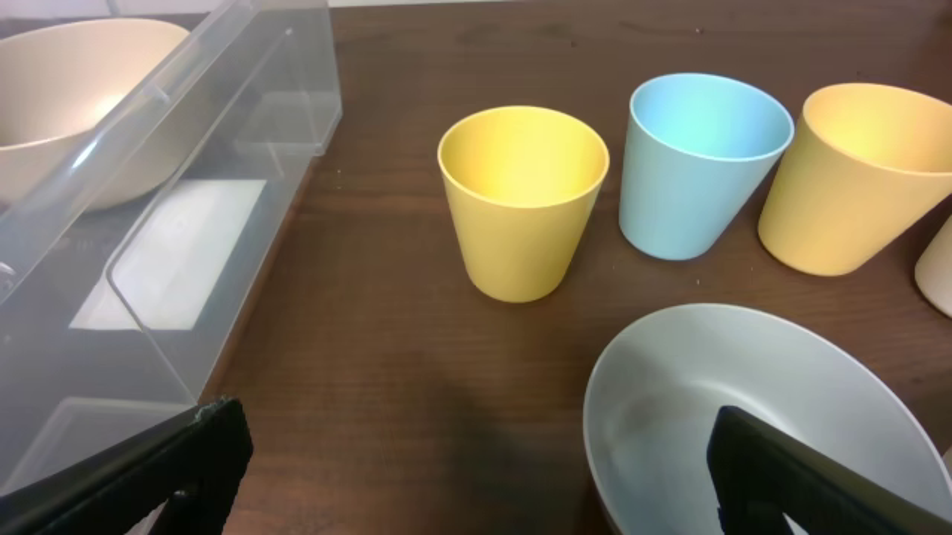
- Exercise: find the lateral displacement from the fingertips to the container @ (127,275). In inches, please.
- Left by 4.7 inches
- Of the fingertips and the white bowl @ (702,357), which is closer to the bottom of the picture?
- The fingertips
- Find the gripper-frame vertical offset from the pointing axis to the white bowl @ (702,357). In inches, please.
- Down by 2.2 inches
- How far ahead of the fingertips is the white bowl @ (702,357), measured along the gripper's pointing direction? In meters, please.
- Approximately 0.109 meters
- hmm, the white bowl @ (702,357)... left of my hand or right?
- Right
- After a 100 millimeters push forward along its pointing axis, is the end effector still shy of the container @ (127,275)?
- No
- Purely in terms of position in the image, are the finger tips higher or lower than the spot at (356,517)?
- Higher
